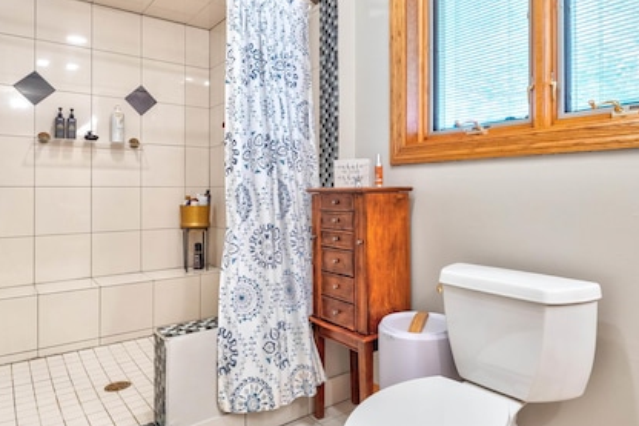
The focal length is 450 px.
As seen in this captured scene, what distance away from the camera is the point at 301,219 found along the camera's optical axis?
6.95 feet

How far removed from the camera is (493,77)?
5.75ft

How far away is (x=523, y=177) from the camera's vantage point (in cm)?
154

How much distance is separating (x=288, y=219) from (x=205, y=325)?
56cm

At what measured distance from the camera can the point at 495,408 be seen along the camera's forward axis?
1.24 metres

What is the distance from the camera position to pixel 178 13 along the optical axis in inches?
130

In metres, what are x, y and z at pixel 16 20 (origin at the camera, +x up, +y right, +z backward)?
(1.21, -1.89, -2.94)

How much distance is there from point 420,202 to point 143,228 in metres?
2.28

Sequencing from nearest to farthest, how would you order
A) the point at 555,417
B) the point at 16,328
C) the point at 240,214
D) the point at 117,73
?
the point at 555,417 → the point at 240,214 → the point at 16,328 → the point at 117,73

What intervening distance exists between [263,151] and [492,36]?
1.08 meters

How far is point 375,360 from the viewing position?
7.14 ft

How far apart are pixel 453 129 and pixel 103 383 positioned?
2146 mm

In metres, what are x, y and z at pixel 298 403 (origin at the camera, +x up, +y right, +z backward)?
(-0.87, -0.09, -2.15)

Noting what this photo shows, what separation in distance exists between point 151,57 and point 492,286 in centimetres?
305

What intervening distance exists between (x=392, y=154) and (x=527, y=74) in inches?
26.4

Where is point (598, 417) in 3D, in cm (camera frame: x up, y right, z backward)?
(-64, 88, -138)

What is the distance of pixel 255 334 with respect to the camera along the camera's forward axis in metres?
1.95

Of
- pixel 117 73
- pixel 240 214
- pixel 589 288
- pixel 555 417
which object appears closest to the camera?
pixel 589 288

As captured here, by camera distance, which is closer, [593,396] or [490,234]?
[593,396]

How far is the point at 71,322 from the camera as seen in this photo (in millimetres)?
2915

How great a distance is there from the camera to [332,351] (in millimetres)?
2280

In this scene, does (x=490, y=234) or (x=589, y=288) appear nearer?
(x=589, y=288)

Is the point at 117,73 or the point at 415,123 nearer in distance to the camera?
the point at 415,123
